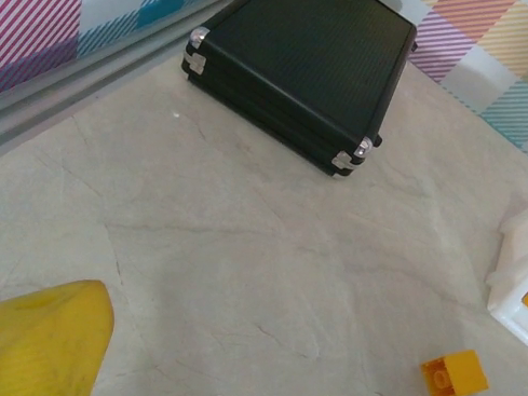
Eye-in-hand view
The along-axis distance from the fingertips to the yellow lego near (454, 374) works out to 0.16m.
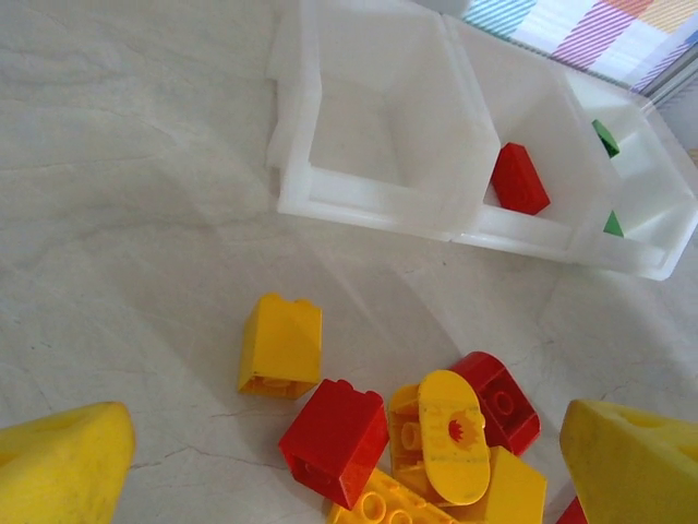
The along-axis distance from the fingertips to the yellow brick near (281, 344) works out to 0.09m.
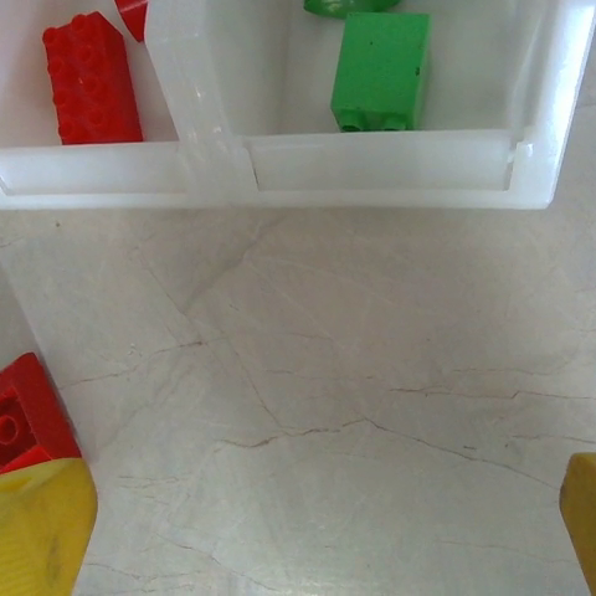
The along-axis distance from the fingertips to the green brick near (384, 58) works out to 0.13m.
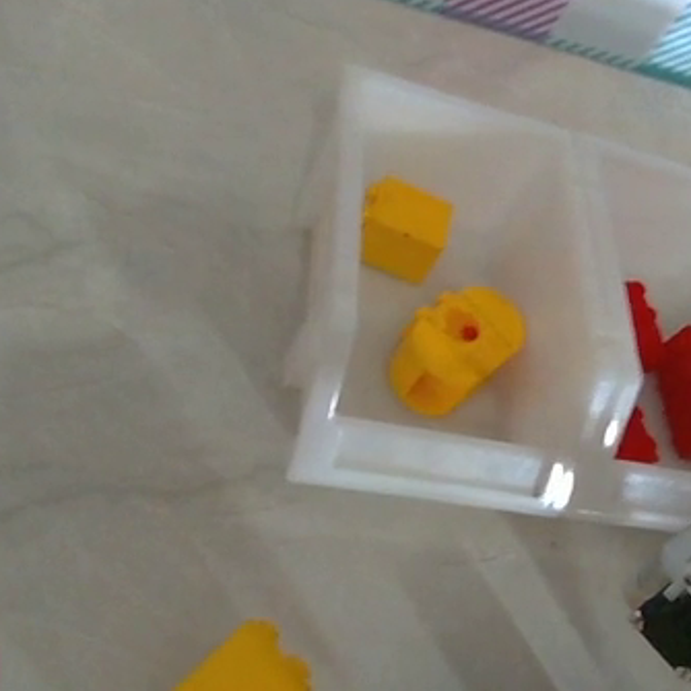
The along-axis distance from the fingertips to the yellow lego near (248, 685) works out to 0.11m.
